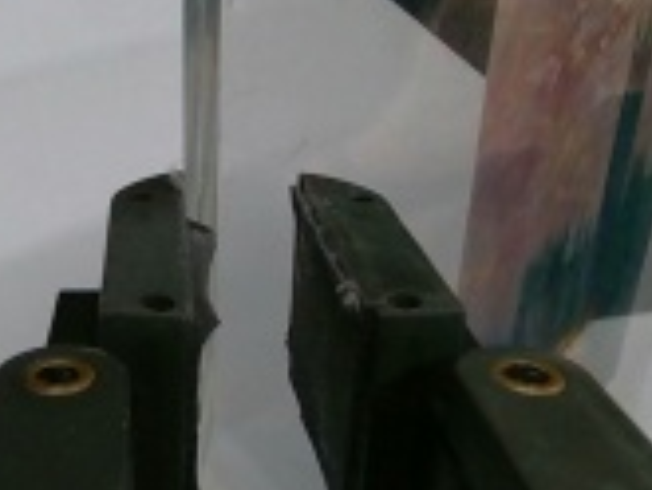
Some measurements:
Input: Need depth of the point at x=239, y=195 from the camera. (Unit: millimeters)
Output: 97 millimeters or so.
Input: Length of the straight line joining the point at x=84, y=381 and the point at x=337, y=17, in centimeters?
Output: About 5.5 centimeters, straight-line.
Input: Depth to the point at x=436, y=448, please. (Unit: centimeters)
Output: Depth: 8.4 centimeters.
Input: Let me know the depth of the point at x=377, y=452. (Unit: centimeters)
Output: Maybe 8.5 centimeters.
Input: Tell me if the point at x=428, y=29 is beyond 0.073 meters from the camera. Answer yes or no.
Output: Yes.
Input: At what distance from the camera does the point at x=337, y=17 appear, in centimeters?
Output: Around 10.4 centimeters.
